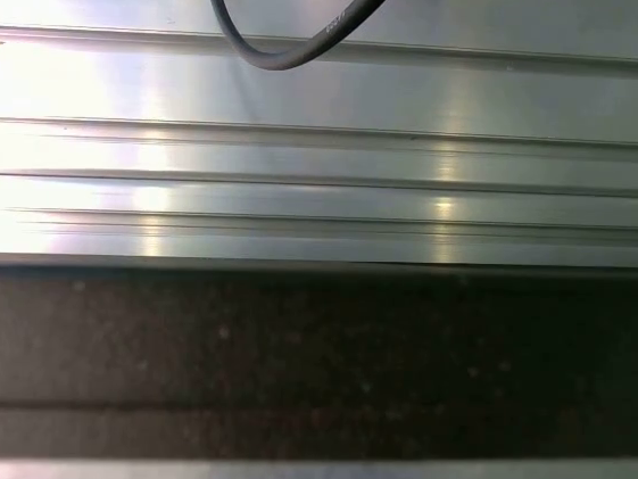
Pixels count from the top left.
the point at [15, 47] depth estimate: 7.9 inches
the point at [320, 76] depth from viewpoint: 8.7 inches
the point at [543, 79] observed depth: 9.1 inches
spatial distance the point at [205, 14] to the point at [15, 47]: 3.5 inches
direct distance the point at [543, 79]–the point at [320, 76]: 4.4 inches
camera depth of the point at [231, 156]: 8.7 inches
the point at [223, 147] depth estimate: 8.7 inches
